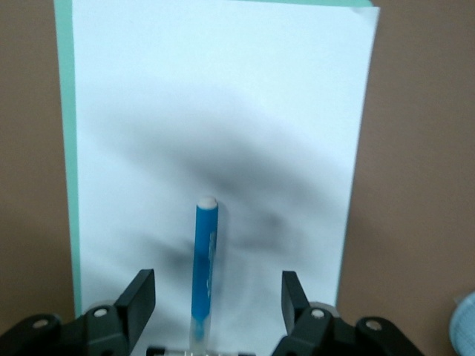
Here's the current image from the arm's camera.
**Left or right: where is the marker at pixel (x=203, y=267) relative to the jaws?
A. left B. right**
A

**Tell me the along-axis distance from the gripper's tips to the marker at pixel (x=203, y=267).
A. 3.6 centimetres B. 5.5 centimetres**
B

